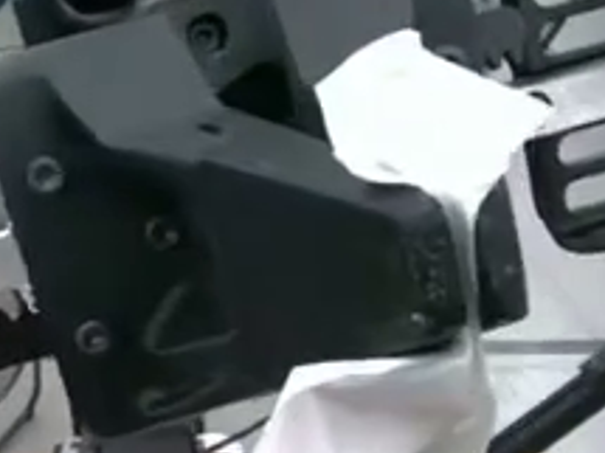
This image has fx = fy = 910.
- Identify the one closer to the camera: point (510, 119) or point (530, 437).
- Point (510, 119).
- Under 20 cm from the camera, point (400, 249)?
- Yes.
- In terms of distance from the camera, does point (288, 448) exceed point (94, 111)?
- No.
